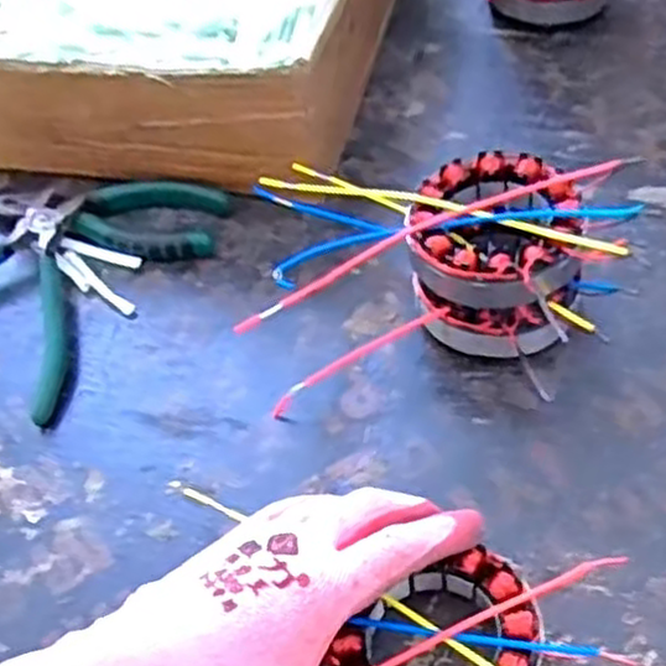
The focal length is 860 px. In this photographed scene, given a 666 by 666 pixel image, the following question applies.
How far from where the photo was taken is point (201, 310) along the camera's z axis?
1.628 ft

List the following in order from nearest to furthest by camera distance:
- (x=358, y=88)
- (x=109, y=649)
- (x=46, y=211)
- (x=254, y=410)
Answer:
(x=109, y=649) → (x=254, y=410) → (x=46, y=211) → (x=358, y=88)

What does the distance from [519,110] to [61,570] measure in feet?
1.284

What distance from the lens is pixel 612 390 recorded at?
1.405ft

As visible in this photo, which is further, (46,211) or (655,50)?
(655,50)

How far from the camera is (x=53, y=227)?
1.721 ft

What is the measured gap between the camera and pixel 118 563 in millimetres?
399

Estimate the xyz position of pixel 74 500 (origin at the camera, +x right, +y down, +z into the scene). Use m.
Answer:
(-0.125, 0.084, 0.429)

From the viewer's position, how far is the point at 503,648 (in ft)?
1.043

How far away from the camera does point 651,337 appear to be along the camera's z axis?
1.464 feet

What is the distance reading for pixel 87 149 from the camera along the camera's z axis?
0.566 meters

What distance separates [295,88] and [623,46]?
259 millimetres

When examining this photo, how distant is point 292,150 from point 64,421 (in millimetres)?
197

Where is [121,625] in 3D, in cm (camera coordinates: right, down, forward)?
(-7.2, 10.1, 29.2)

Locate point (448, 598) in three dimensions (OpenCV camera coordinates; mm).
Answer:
(52, 120, 371)

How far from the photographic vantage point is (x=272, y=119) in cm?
50.4

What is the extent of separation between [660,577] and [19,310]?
37.6 centimetres

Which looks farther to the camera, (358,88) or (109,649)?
(358,88)

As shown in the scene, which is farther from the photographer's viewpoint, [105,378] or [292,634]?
[105,378]

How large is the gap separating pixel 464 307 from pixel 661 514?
0.140 m

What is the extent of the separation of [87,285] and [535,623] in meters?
0.322

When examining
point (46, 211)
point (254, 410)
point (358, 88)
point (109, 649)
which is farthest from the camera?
point (358, 88)

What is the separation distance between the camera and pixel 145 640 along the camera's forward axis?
280 mm
